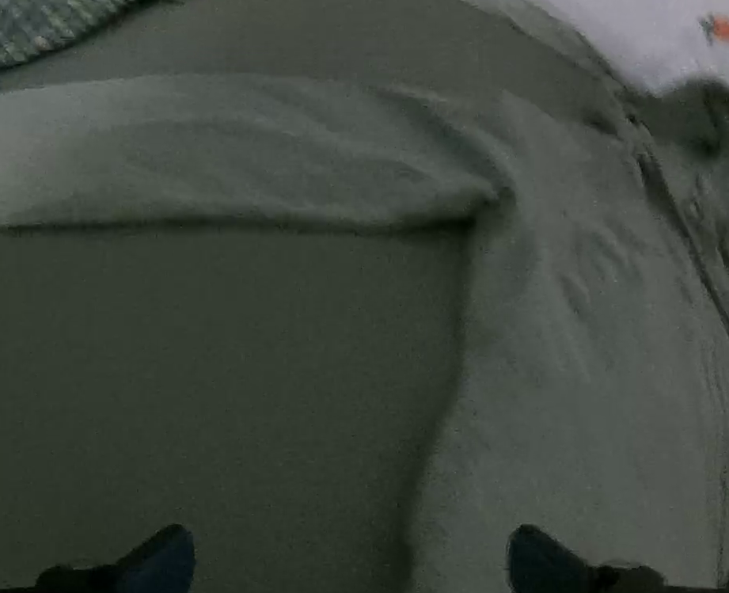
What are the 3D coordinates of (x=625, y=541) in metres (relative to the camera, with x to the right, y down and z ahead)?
(0.135, 0.120, 0.259)

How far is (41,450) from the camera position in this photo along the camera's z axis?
0.646ft

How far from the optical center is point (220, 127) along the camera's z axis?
340 millimetres

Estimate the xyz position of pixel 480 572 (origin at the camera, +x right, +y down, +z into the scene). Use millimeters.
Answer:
(51, 116, 227)

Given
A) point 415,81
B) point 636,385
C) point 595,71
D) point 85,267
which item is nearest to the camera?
point 85,267

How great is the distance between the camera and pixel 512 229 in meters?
0.367

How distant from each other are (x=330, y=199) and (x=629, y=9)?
0.515 meters

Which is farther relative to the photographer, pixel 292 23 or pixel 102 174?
pixel 292 23

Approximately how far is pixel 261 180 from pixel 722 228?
1.357 feet

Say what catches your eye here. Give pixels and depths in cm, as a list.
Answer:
- hoodie (590, 311): 34.9 cm

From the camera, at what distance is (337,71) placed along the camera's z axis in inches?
16.75

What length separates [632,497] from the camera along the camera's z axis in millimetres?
277

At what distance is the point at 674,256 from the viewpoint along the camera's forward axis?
0.437m

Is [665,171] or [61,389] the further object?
[665,171]

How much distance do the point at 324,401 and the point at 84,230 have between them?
0.477ft

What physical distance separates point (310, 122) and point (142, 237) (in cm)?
14.7

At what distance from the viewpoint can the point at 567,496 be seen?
0.264 meters

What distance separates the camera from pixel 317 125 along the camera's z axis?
0.371m
